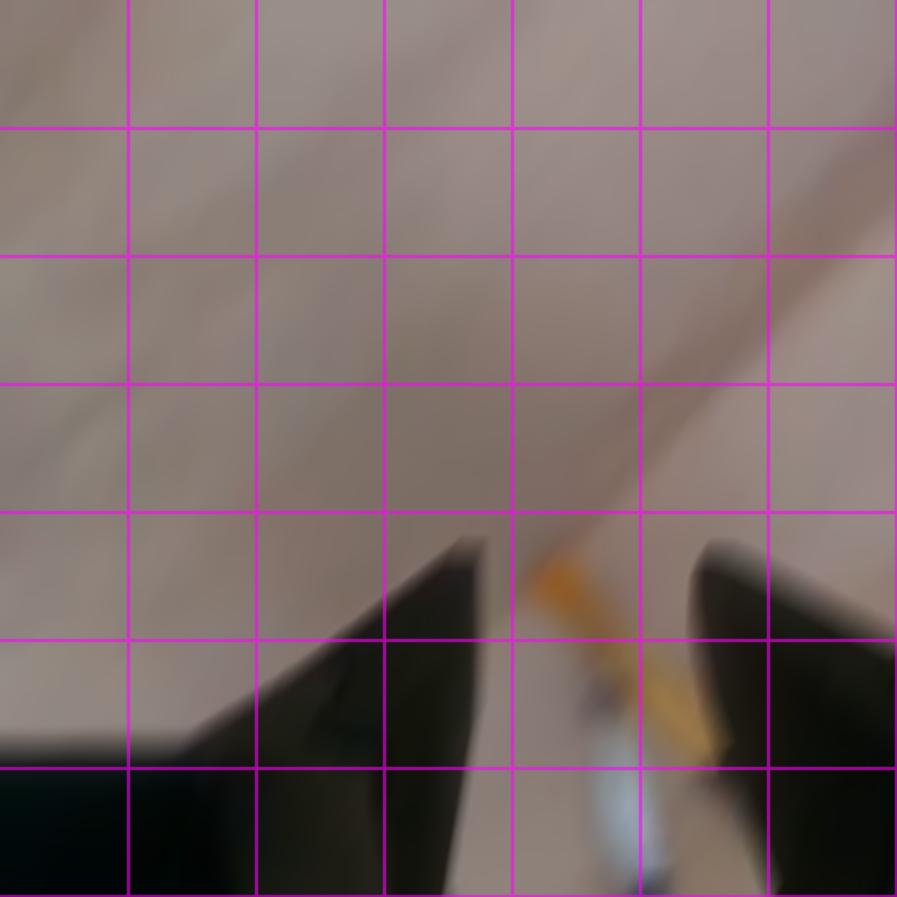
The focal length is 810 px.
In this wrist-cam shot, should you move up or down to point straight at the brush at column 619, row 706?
down
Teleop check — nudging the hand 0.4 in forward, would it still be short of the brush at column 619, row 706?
yes
